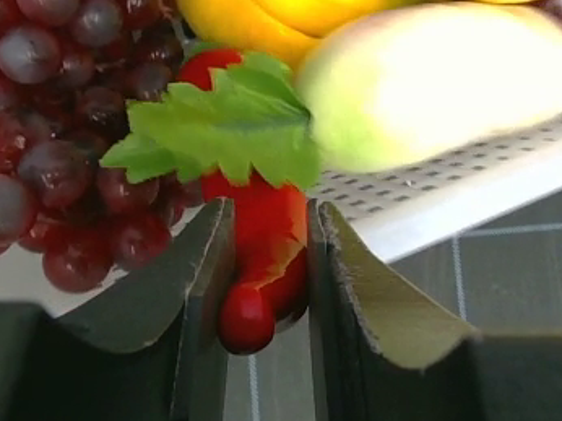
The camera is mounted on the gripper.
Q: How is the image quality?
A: The image is somewhat soft and low in resolution, with bright highlights on the pale item.
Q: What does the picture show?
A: A gripper's two fingers are around a shiny red object, beside a white perforated container holding grapes and other produce.
Q: Tell me the distance between the camera and the point @ (268, 236). (Unit: inches)
A: 5.3
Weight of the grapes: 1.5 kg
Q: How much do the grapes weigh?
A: The grapes weigh 1.5 kg.
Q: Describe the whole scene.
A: Two dark gripper fingers close around a shiny red object with a rounded tip, and a jagged green leaf lies just above it. Behind them, a white container with a perforated base holds dark red grapes, a pale whitish-green item and something yellow. Below is a dark grey surface with light grid lines.
